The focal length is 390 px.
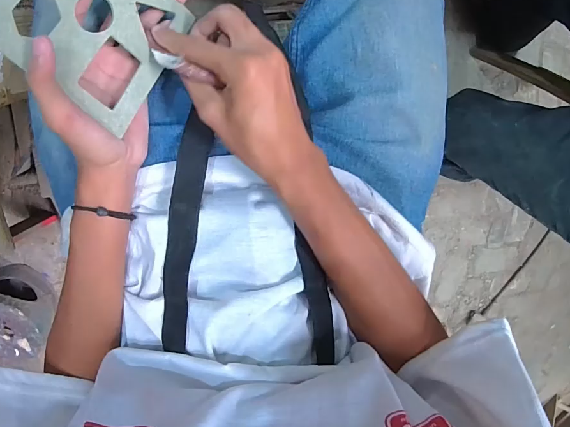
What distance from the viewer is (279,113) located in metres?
0.25

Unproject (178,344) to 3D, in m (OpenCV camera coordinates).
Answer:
(-0.080, 0.101, 0.283)

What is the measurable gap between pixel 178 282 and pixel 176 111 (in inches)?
5.51

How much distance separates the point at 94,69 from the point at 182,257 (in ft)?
0.51

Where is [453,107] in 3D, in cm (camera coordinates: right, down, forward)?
(24.8, -15.2, 52.0)

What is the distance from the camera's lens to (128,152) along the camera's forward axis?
25.8 cm

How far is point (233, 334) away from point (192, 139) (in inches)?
5.93

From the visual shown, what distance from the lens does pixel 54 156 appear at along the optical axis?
28.6 cm

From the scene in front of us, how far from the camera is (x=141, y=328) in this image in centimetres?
29.9

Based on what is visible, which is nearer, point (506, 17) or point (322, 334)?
point (322, 334)

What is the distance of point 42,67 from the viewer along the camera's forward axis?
18.2 cm

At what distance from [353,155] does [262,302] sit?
138 mm

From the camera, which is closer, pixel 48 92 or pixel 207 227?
pixel 48 92

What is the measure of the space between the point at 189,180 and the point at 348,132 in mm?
133

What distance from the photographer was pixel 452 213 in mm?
1065

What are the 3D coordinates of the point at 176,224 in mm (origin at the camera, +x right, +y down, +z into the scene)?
(-80, 8, 286)

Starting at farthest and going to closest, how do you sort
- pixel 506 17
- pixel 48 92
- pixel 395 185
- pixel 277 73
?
pixel 506 17, pixel 395 185, pixel 277 73, pixel 48 92

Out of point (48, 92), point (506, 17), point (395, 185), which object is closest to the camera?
point (48, 92)

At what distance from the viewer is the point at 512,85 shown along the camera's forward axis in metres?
0.91

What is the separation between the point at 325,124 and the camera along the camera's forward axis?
1.043 feet

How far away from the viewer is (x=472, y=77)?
2.917 feet

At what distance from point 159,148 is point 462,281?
1.16m
